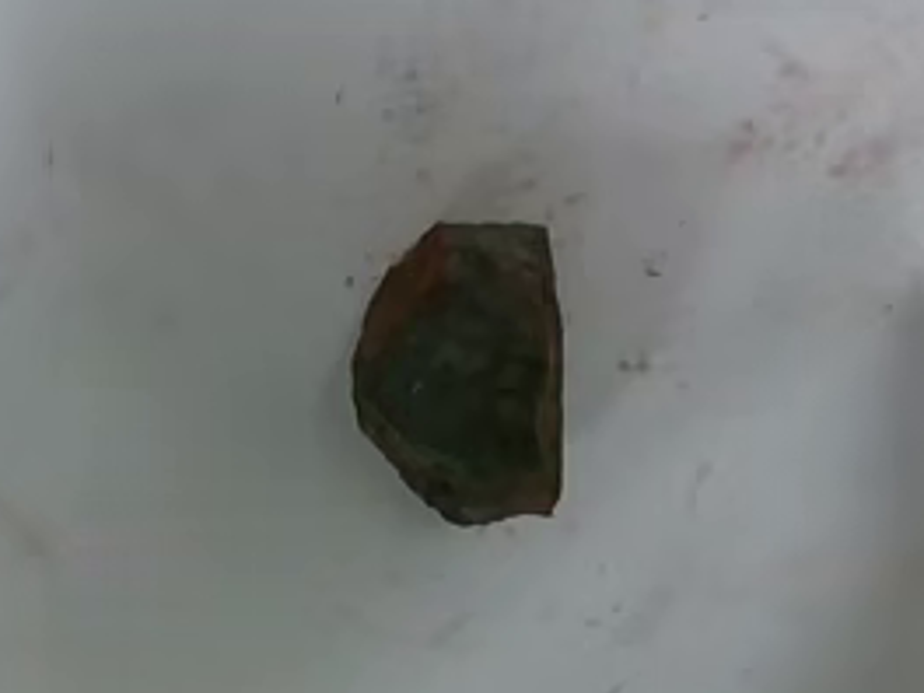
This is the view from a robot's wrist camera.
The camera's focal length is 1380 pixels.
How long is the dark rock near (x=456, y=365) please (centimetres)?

About 2.7 centimetres

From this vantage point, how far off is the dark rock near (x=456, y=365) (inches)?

About 4.5 inches

